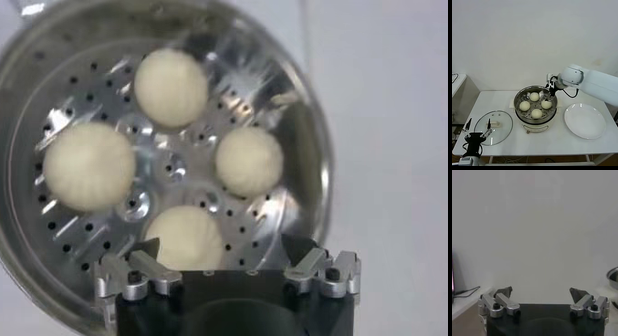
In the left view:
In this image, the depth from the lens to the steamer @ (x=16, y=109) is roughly 23.8 cm.
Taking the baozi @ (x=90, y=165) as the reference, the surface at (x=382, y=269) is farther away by 20.6 cm.
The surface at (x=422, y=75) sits 46.6 cm from the camera.
